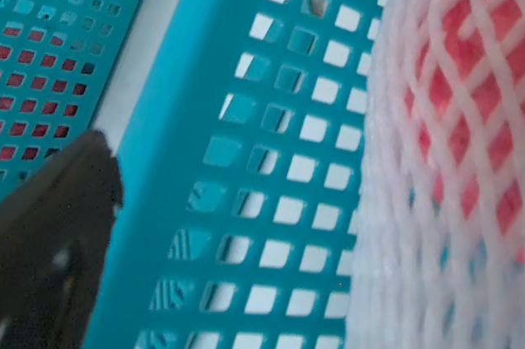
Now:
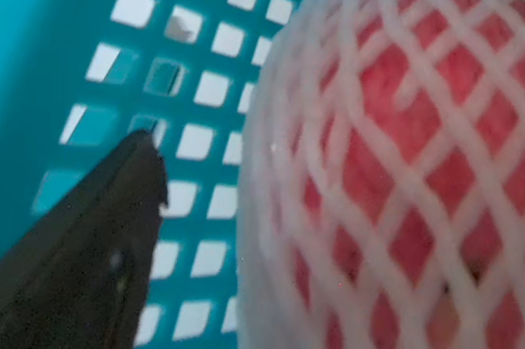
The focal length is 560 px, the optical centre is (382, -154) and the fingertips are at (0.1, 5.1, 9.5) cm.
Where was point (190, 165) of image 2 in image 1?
[333, 69]
